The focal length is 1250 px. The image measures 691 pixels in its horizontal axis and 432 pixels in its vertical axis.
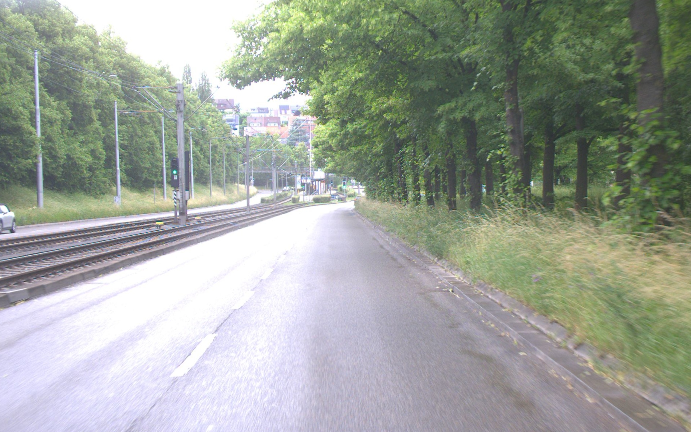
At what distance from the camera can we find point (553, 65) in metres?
27.9

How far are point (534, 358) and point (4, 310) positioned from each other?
25.0 ft

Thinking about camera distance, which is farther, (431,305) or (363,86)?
(363,86)

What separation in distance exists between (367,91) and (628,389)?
75.4 ft

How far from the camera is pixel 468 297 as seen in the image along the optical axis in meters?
18.4

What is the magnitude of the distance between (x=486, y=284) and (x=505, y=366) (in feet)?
25.8

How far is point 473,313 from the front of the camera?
630 inches

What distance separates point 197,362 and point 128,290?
8603 millimetres

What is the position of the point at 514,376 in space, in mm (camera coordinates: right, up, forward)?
(1452, -1369, 10748)

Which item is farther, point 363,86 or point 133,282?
point 363,86

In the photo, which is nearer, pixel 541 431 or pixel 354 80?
pixel 541 431

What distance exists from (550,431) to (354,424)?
1.28m

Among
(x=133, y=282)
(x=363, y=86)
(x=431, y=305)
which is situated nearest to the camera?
(x=431, y=305)

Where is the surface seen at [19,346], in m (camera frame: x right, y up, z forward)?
(-3.25, -1.29, 12.42)

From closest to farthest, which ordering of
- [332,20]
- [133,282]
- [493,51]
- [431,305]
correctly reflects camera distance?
[431,305] → [133,282] → [493,51] → [332,20]

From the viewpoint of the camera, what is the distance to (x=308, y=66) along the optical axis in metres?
30.0

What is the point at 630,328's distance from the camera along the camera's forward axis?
9.71m

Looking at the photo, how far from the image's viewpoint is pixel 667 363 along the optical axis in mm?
8641

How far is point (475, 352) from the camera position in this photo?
40.5ft

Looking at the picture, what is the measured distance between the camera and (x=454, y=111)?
29.0 meters

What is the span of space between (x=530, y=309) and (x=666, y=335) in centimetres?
591

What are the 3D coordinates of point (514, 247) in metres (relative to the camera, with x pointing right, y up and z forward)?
(2.49, -0.46, 18.39)

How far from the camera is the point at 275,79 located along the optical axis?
102 ft
